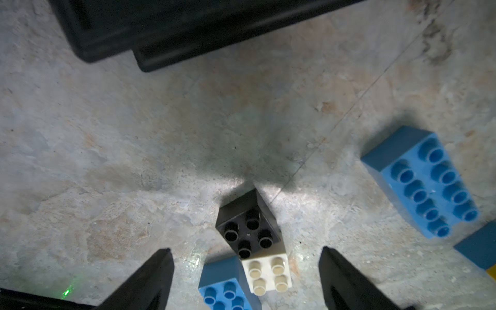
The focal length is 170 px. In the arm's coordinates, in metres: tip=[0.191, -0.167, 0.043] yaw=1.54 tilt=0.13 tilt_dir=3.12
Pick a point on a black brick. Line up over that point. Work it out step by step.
Black brick: pixel (248, 231)
Spot straight below the gripper: (245, 232)
Gap right in the image ~ 0.002 m
Gap up in the image ~ 0.001 m
Image right, in the arm's axes = (cos(yaw), sin(yaw)) = (cos(1.54), sin(1.54)) = (0.031, 1.000)
Image up, in the arm's axes = (-sin(yaw), cos(yaw)) = (-1.000, 0.031)
Move = gap right * image right + gap up * image up = 0.002 * (0.031, 1.000) + 0.001 * (-1.000, 0.031) = (-0.001, 0.002) m
Goal = tip + move = (0.191, -0.167) + (-0.001, 0.002) = (0.190, -0.165) m
Length of the move = sqrt((-0.001)**2 + 0.002**2) = 0.002 m
Lined up already (within 0.02 m)? 0.002 < 0.02, so yes
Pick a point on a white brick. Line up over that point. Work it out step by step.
White brick: pixel (268, 276)
Spot straight below the gripper: (245, 232)
Gap right in the image ~ 0.017 m
Gap up in the image ~ -0.037 m
Image right, in the arm's axes = (cos(yaw), sin(yaw)) = (cos(1.54), sin(1.54)) = (0.031, 1.000)
Image up, in the arm's axes = (-sin(yaw), cos(yaw)) = (-1.000, 0.031)
Move = gap right * image right + gap up * image up = 0.017 * (0.031, 1.000) + (-0.037) * (-1.000, 0.031) = (0.038, 0.016) m
Goal = tip + move = (0.191, -0.167) + (0.038, 0.016) = (0.229, -0.151) m
Length of the move = sqrt(0.038**2 + 0.016**2) = 0.041 m
Lined up already (within 0.02 m)? 0.041 >= 0.02, so no
